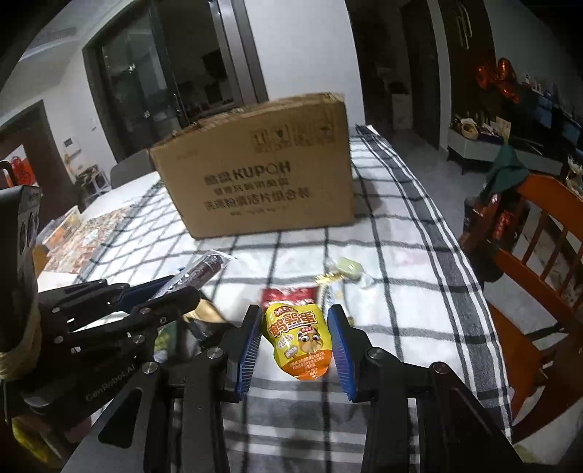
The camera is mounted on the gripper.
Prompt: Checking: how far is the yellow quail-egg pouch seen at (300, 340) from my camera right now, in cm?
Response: 10.3

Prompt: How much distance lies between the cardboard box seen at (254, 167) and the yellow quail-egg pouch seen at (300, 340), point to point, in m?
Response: 0.186

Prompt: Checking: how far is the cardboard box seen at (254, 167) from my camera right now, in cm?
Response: 22.6

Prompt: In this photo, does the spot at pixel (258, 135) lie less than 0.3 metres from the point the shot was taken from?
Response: Yes.

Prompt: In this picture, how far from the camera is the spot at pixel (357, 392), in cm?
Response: 6.1

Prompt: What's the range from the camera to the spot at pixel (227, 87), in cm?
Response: 283.2

